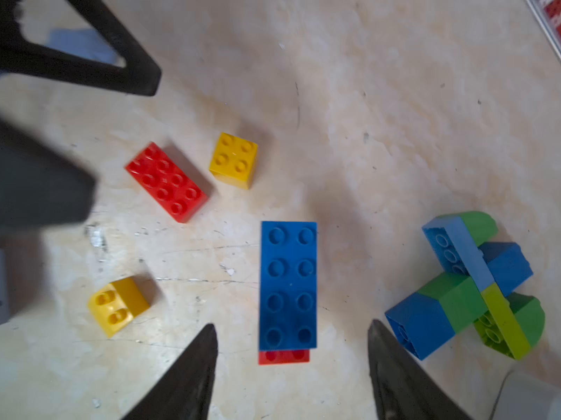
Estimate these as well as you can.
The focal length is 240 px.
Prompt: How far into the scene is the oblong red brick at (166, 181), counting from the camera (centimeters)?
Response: around 20.4 cm

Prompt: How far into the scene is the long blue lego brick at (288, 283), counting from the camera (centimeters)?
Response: around 12.6 cm

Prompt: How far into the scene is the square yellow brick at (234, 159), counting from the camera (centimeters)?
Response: around 19.2 cm

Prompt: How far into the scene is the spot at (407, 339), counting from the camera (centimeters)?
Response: around 21.1 cm

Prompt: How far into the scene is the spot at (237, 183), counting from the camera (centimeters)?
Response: around 20.8 cm

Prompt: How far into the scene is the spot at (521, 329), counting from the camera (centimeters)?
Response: around 20.5 cm

